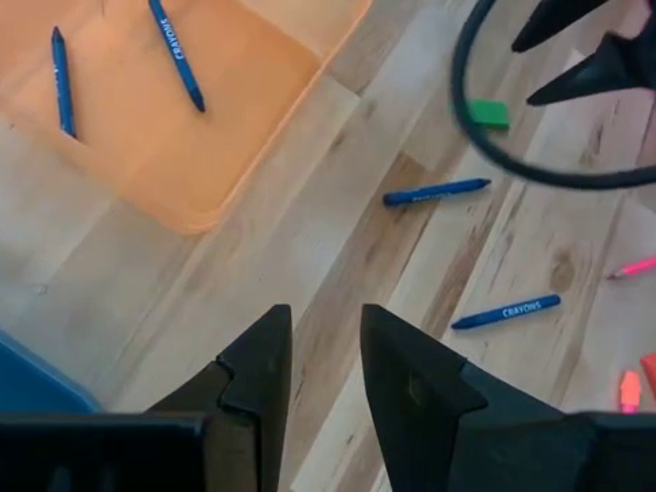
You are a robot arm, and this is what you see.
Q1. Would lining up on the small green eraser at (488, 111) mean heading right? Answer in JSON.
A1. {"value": true}

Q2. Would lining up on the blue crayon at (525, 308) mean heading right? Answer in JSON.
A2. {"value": true}

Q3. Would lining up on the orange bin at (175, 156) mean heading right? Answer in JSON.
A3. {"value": false}

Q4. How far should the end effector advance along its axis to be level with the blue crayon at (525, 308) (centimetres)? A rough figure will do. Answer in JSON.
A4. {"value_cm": 18}

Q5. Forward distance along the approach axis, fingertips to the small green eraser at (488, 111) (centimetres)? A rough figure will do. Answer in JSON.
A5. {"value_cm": 26}

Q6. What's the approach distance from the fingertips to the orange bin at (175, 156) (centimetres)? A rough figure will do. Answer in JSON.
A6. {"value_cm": 19}

